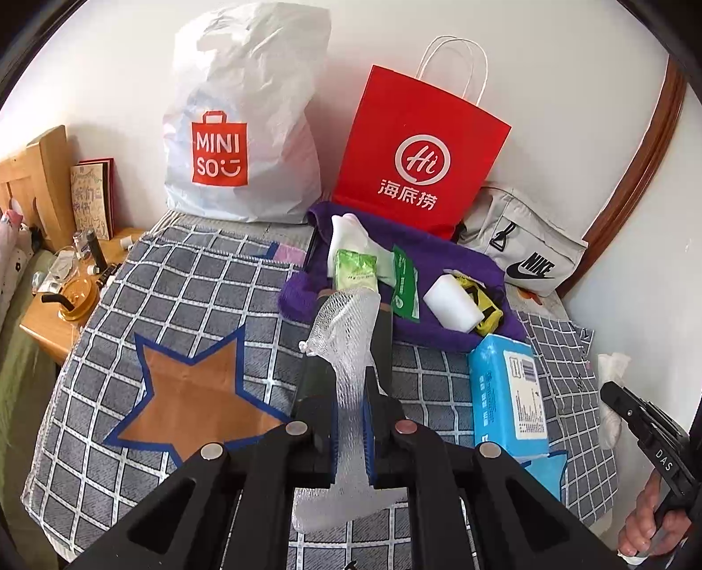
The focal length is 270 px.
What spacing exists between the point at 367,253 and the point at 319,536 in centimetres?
34.0

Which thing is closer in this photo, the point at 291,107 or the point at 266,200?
the point at 291,107

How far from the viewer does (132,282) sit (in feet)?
0.861

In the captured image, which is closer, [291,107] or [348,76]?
[291,107]

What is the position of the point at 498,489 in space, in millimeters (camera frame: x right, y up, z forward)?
(36, -48, 44)

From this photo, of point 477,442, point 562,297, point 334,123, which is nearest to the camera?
point 477,442

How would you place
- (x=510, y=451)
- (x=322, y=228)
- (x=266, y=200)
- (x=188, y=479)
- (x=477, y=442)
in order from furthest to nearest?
1. (x=322, y=228)
2. (x=266, y=200)
3. (x=477, y=442)
4. (x=510, y=451)
5. (x=188, y=479)

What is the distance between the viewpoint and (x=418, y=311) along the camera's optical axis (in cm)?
37.2

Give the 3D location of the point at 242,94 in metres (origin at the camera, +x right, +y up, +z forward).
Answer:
(-0.120, 0.218, 0.234)

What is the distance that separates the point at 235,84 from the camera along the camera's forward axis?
22.4 cm

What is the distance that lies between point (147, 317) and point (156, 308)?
0.016 metres

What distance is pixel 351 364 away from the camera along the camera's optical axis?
0.138 m

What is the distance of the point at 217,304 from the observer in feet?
0.960

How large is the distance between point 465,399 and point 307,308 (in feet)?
0.743

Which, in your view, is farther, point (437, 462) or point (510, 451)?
point (510, 451)

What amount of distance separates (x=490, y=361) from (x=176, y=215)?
50.7cm

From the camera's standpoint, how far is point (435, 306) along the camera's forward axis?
369 mm

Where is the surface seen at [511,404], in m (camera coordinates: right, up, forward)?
(0.180, -0.129, 0.244)

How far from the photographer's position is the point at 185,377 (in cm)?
22.2

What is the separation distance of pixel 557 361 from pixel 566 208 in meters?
0.410

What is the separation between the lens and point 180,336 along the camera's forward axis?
24.8 cm

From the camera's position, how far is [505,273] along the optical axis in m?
0.499

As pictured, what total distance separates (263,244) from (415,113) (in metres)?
0.290
